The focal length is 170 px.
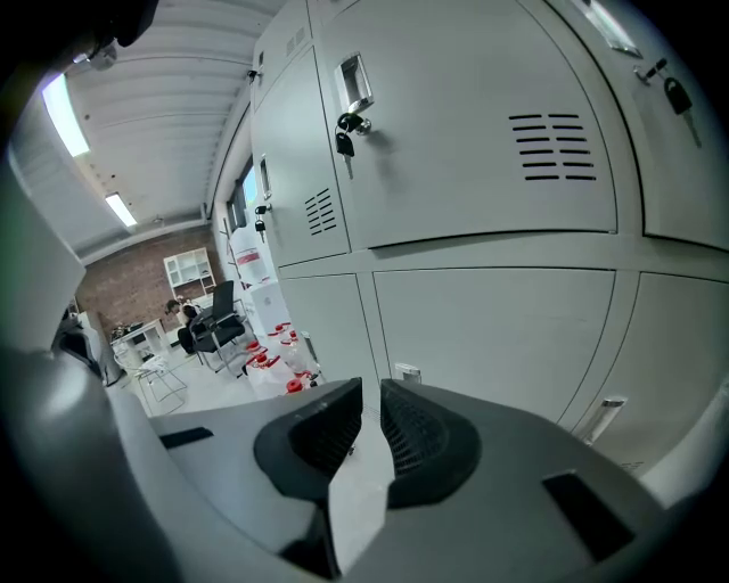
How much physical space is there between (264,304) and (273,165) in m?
1.363

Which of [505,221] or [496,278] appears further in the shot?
[496,278]

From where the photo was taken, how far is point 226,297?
1.738 meters

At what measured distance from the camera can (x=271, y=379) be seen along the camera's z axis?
2.707 feet

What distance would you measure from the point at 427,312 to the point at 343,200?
7.97 inches

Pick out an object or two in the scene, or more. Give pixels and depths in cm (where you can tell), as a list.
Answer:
- key (347, 125)
- small handle (407, 374): 27.9 cm

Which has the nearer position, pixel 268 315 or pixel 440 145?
pixel 440 145

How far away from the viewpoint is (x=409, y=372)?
27.4cm

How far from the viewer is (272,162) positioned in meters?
0.312

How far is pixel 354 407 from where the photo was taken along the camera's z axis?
0.092 metres

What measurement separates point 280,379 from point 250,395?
1.084 metres

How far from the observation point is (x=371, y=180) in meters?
0.198

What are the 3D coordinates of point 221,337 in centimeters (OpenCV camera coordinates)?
(-161.3, 49.3, 151.4)

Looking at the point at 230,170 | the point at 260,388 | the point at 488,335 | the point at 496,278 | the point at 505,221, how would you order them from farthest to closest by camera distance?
the point at 230,170 > the point at 260,388 > the point at 488,335 > the point at 496,278 > the point at 505,221

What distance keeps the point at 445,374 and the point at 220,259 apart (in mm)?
5219

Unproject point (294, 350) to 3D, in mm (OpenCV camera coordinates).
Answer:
(-506, 394, 1091)

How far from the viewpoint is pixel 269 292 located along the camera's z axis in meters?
1.452

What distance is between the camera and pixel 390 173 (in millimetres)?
181
